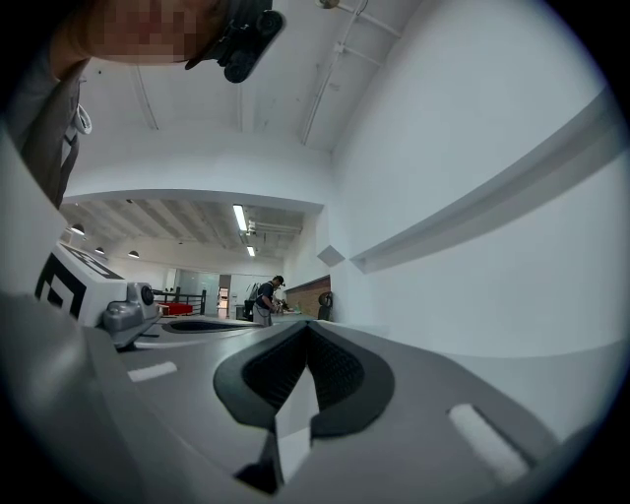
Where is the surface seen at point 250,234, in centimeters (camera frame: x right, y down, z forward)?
(-182.4, -41.3, 411.1)

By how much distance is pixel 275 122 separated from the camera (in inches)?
68.33

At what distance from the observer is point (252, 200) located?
5.222 feet

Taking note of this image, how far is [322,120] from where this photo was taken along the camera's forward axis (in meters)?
1.582

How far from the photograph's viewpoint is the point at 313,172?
182.2 centimetres

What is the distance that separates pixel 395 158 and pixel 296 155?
1408 millimetres

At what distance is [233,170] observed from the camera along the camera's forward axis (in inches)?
59.27

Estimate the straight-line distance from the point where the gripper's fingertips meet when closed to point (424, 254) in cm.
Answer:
102.4

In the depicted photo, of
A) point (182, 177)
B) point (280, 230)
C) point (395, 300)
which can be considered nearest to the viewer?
point (395, 300)

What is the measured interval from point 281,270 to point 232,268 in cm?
194.0

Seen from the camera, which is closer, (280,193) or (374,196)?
(374,196)

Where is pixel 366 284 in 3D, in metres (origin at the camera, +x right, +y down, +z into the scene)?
(0.520, 0.353, 1.395)

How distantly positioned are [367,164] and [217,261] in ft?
20.035

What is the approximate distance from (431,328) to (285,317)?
8.646ft

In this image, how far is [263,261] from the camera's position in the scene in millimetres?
5900

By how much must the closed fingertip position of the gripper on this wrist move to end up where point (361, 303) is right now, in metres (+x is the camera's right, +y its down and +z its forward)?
(0.468, 0.472, 1.240)

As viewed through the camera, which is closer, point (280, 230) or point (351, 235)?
point (351, 235)

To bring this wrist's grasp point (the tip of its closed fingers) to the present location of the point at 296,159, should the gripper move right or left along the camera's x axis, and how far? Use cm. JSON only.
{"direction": "left", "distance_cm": 21.7}

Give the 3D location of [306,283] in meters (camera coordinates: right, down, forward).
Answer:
(-0.147, 0.712, 3.072)

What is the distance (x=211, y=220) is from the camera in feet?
14.047

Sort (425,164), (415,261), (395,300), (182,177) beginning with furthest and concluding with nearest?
(182,177)
(395,300)
(415,261)
(425,164)

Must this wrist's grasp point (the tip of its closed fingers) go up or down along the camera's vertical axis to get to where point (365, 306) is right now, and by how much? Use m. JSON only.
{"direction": "down", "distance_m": 0.502}

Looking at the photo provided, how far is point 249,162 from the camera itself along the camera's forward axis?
5.234 ft

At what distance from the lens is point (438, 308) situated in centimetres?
69.1

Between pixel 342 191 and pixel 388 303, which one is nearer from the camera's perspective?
pixel 388 303

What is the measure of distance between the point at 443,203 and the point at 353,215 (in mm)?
867

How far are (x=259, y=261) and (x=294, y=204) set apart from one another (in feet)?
15.472
